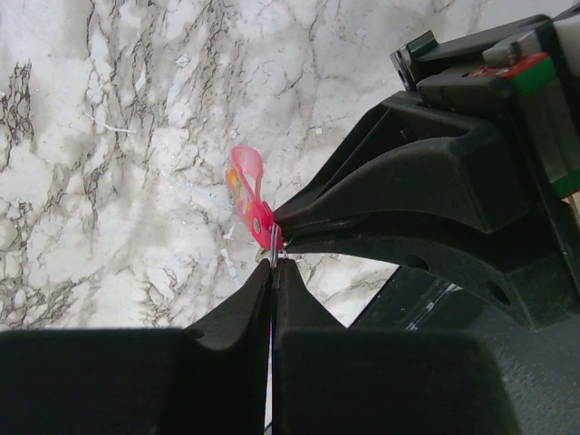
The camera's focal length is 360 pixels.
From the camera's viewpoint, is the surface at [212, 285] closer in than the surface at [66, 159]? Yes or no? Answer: No
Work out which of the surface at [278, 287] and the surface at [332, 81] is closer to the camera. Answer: surface at [278, 287]
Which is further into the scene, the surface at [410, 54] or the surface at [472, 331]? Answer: surface at [472, 331]
